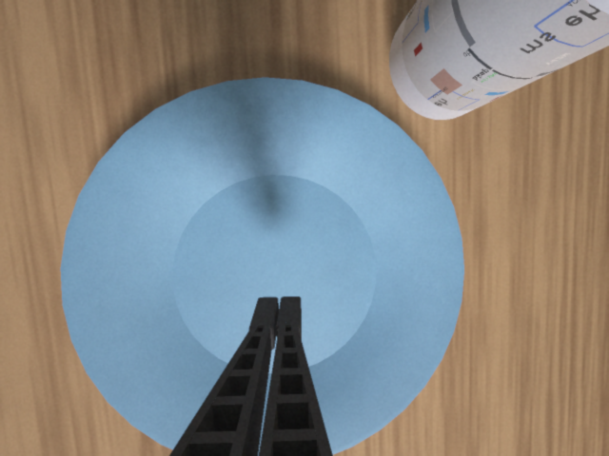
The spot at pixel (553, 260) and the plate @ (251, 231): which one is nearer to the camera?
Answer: The plate @ (251, 231).
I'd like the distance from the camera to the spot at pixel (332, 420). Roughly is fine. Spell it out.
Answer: Fourteen centimetres.
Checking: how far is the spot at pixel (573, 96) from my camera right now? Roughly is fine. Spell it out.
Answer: Sixteen centimetres.
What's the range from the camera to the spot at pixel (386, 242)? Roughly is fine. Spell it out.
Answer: Fifteen centimetres.
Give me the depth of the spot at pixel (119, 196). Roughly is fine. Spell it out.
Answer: Twelve centimetres.
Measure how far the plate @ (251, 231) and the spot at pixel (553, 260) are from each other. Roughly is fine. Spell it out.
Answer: Nineteen centimetres.
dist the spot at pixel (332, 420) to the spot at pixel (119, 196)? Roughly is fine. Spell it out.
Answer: Sixteen centimetres.
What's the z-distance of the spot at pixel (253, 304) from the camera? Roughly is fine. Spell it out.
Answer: Fourteen centimetres.
